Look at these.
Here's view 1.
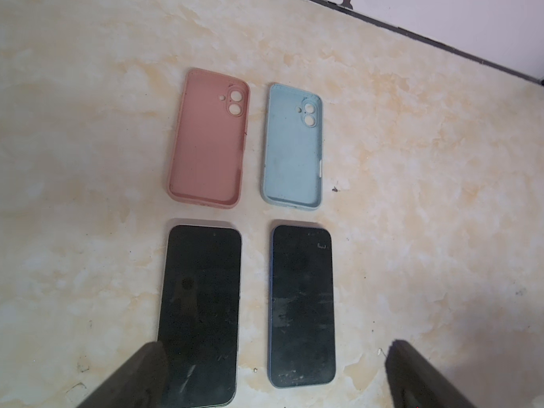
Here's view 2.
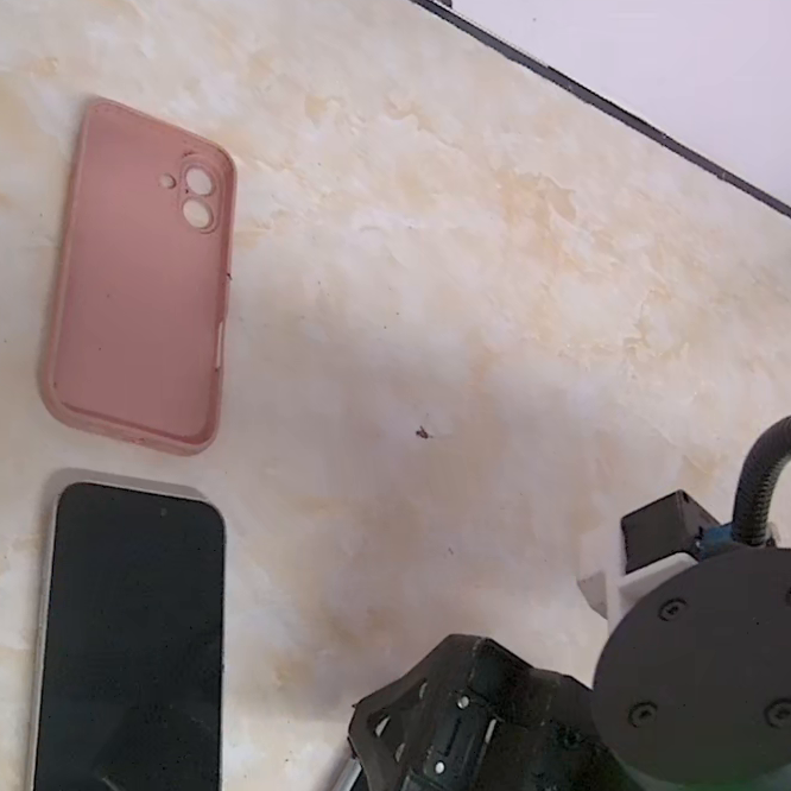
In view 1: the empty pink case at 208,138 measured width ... 7.8 centimetres
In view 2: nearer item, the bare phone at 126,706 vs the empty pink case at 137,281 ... The bare phone
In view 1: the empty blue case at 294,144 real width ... 7.6 centimetres
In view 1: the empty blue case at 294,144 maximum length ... 15.4 centimetres
